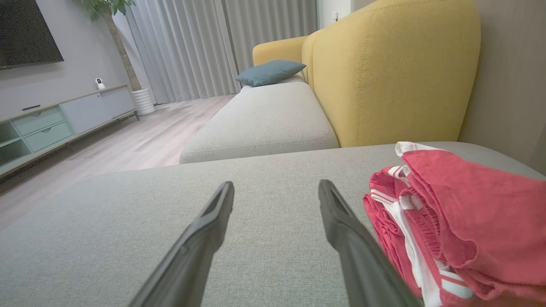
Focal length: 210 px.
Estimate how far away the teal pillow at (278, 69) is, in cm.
173.6
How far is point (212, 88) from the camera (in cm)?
371.1
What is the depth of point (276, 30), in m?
3.229
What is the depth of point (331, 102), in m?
0.808
